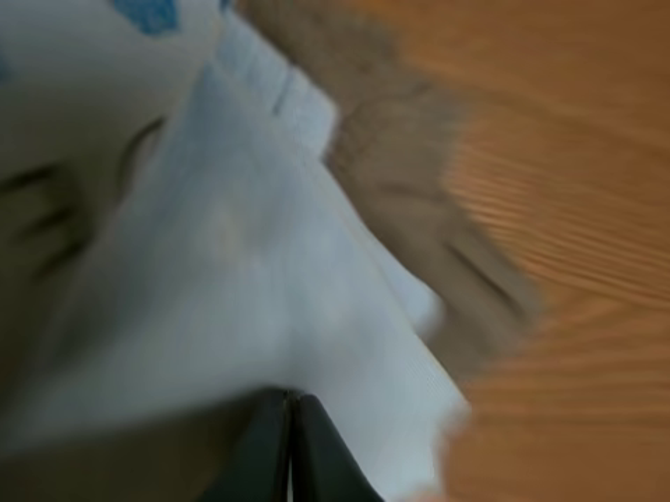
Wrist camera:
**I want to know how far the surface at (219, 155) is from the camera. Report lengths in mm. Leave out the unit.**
195

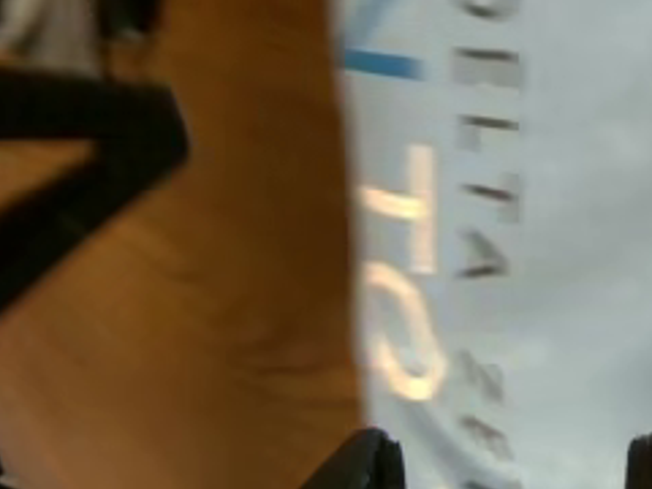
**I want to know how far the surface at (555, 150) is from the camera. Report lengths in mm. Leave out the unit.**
186

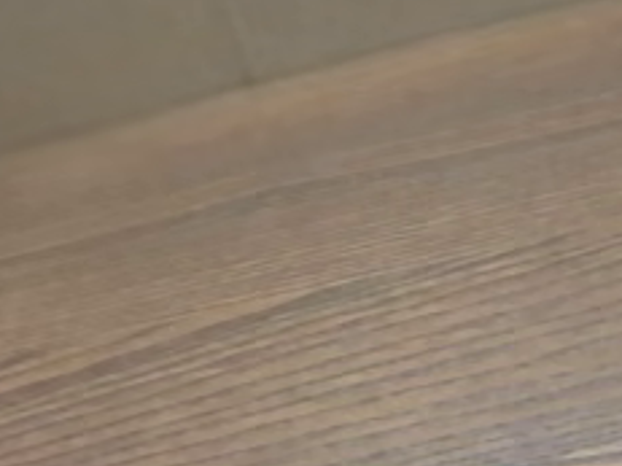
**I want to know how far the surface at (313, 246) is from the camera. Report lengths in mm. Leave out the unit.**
449

